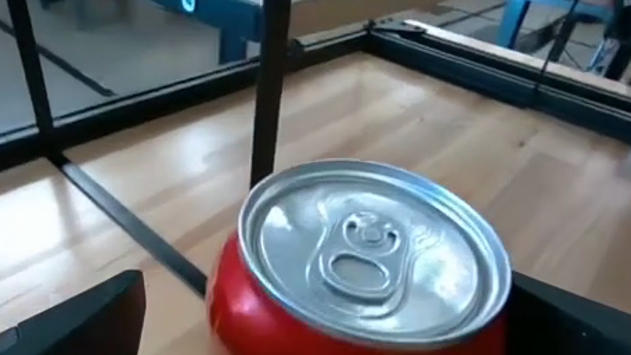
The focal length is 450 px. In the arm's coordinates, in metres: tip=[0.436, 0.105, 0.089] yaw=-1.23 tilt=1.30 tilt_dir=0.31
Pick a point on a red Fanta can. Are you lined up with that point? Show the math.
Red Fanta can: at (361, 309)
Going straight down, the gripper lands at: (316, 292)
Error right in the picture ≈ 0.003 m
Error up in the picture ≈ -0.024 m
Picture right, in the arm's axes = (cos(yaw), sin(yaw)) = (cos(-1.23), sin(-1.23)) = (0.334, -0.942)
Picture up, in the arm's axes = (-sin(yaw), cos(yaw)) = (0.942, 0.334)
Move = error right · picture right + error up · picture up = 0.003 · (0.334, -0.942) + (-0.024) · (0.942, 0.334) = (-0.022, -0.011) m
New position = tip + move = (0.436, 0.105) + (-0.022, -0.011) = (0.414, 0.094) m
Length of the move = √((-0.022)² + (-0.011)²) = 0.025 m
Lined up (within 0.02 m)? 0.025 ≥ 0.02, so no
